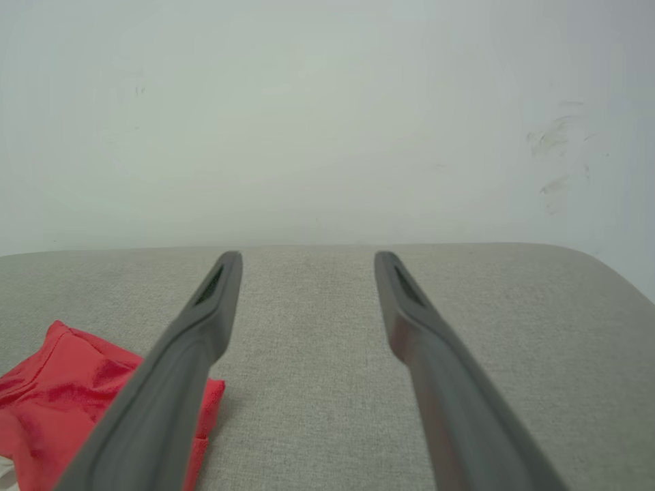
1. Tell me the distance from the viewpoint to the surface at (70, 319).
~38.5 cm
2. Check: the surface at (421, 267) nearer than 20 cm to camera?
Nope
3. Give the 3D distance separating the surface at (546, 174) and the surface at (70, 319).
~77.8 cm
